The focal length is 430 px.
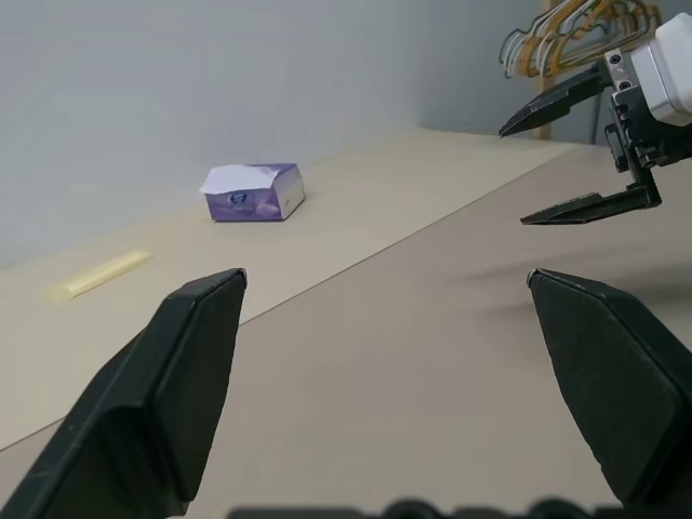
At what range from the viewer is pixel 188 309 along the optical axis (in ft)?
0.241

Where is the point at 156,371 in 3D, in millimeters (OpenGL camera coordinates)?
(-27, -16, -62)

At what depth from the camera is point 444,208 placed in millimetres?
548

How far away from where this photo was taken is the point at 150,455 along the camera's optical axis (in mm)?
63

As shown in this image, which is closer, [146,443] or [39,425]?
[146,443]

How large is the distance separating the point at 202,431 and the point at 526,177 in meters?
0.635

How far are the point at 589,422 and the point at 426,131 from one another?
940mm

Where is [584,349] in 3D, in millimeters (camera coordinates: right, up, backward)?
(47, -17, -82)

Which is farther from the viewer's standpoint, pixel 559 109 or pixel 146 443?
pixel 559 109

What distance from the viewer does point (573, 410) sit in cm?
8.5

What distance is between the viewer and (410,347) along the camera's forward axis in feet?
1.017

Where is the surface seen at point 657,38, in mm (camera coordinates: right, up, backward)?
(165, 118, -219)

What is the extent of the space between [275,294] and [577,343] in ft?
1.107

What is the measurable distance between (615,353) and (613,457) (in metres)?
0.018

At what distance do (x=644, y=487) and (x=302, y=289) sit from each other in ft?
1.146

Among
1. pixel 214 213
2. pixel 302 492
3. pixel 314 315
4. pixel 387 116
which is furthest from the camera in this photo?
pixel 387 116

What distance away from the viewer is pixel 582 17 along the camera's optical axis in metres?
0.671

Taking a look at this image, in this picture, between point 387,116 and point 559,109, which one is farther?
point 387,116

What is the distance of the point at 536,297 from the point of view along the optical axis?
0.328 feet

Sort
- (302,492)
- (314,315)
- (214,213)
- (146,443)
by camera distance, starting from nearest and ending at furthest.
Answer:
(146,443), (302,492), (314,315), (214,213)

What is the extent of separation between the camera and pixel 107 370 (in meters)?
0.064

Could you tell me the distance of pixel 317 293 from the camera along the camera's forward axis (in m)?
0.396
